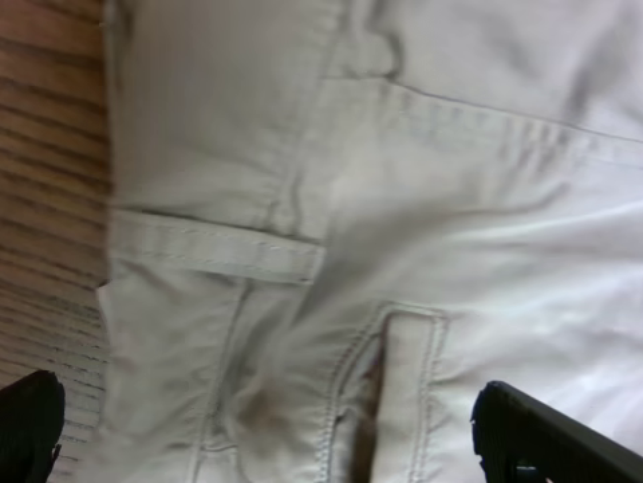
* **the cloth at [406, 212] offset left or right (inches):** 2 right
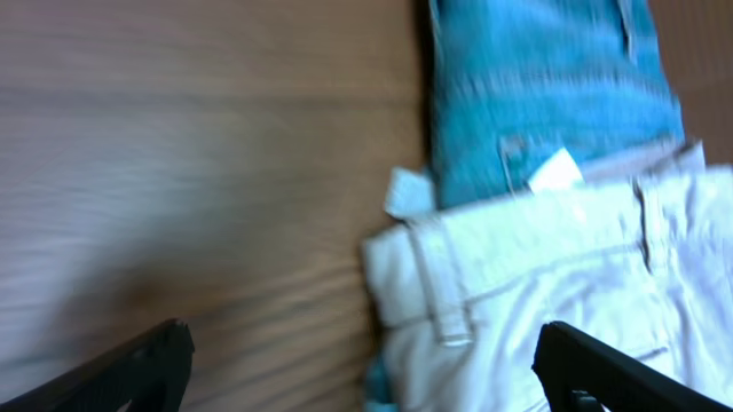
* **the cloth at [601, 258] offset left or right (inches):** 5 right
